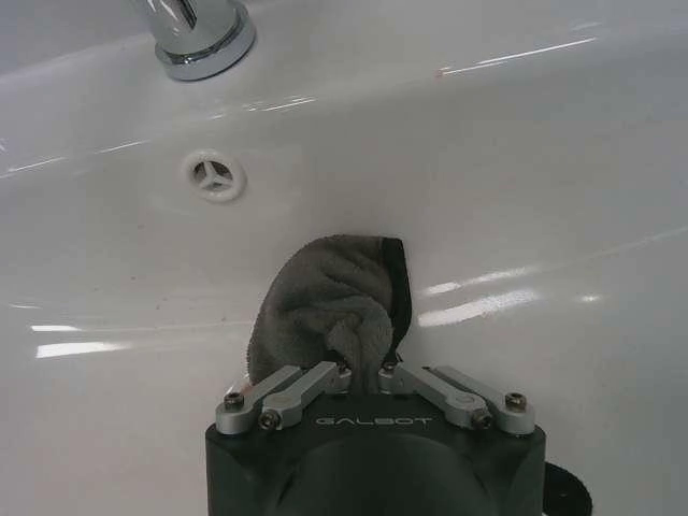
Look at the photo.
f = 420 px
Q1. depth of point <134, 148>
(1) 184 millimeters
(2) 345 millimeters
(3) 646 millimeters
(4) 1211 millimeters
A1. 1

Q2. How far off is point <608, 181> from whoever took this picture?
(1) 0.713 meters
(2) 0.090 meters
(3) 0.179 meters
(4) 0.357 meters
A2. 3

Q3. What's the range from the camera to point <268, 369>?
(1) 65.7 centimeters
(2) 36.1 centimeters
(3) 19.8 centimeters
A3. 3

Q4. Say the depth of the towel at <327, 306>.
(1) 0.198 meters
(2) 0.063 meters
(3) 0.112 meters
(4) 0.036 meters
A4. 1

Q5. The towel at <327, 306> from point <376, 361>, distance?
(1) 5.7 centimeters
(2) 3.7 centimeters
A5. 2

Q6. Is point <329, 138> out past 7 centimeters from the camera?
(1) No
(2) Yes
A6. 2

